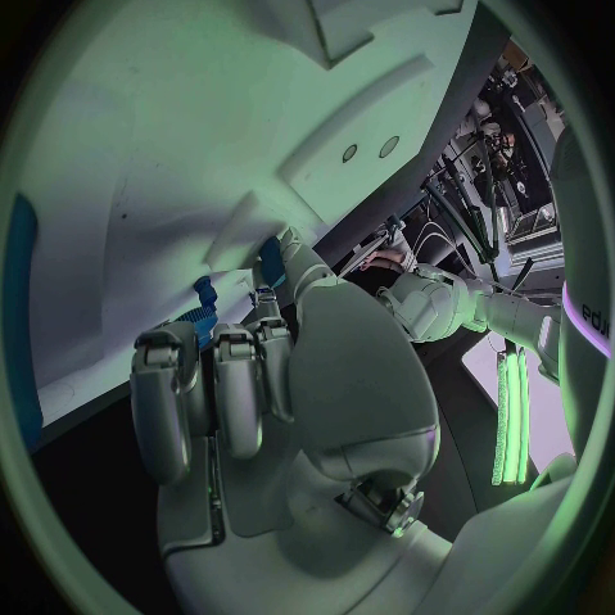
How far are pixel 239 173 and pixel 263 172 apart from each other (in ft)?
0.048

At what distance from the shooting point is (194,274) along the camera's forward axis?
102mm

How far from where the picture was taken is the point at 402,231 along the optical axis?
1.290m

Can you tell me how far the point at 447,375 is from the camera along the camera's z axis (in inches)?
73.67

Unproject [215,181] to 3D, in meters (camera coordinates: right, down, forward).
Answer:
(-0.039, -0.043, 0.060)

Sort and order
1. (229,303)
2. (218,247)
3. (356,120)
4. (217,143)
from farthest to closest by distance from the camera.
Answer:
(229,303)
(218,247)
(356,120)
(217,143)

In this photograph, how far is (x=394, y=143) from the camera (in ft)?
0.362

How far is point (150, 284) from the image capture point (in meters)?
0.072

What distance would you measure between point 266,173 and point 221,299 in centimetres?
12.7

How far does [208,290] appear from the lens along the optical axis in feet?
0.377

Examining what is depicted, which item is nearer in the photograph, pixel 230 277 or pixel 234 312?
pixel 230 277

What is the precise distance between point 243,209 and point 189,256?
3.8cm

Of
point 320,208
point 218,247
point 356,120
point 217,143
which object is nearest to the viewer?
point 217,143

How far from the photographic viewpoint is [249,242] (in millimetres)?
110

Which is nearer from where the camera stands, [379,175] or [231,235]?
[231,235]

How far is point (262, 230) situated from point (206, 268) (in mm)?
46

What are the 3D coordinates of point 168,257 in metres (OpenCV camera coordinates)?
(-0.072, -0.021, 0.071)

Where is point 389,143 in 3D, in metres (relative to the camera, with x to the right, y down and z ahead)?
(0.067, -0.106, 0.107)

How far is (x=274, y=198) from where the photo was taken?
100 mm

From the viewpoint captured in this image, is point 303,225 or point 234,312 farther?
point 234,312

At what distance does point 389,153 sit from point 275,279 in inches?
5.37

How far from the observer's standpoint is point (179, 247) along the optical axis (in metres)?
0.072

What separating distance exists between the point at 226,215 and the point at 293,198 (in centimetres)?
5.0
